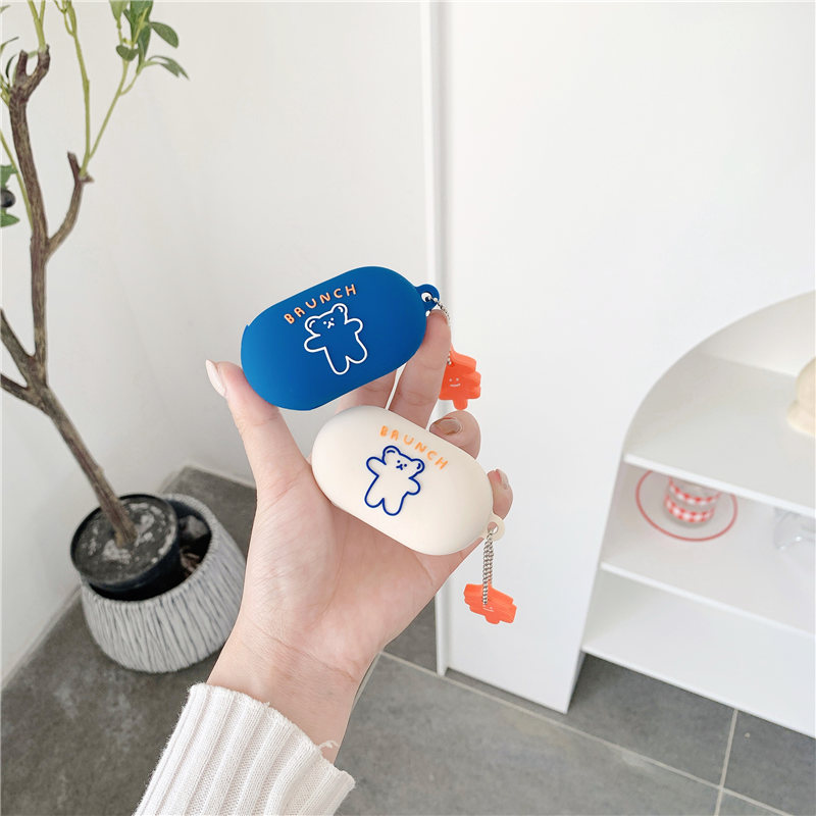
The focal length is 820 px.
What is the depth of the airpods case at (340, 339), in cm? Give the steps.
Opposite edges: (246, 380), (436, 288)
Physical span ≈ 8.1 cm
Span in the image = √((436 − 246)² + (380 − 288)²) = 211 px
Distance from the camera = focal length × physical span / span in the image = 820 × 8.1 / 211 = 31.5 cm
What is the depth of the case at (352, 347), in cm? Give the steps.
Opposite edges: (247, 382), (437, 290)
Physical span ≈ 8.1 cm
Span in the image = √((437 − 247)² + (382 − 290)²) = 211 px
Distance from the camera = focal length × physical span / span in the image = 820 × 8.1 / 211 = 31.5 cm
